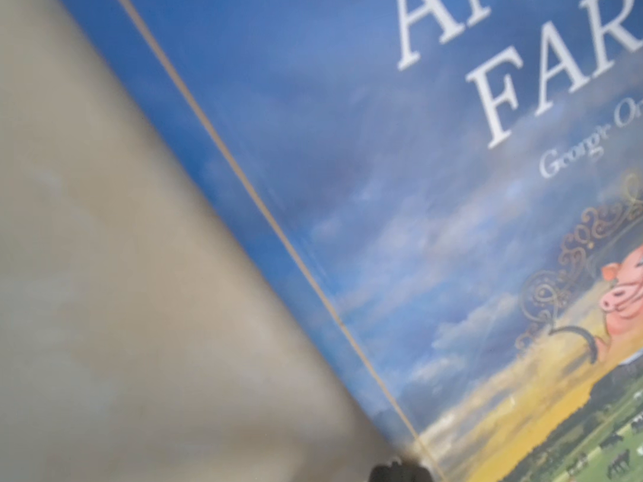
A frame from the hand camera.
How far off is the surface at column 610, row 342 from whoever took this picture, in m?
0.092 m or so.
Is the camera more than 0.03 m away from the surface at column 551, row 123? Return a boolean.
true
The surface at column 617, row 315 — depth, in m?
0.088 m or so.
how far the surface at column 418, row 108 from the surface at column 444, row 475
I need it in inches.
It's about 3.3 in.
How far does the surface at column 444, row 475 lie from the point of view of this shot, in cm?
Looks like 9.5 cm.
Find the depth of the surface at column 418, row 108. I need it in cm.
Around 6.0 cm.
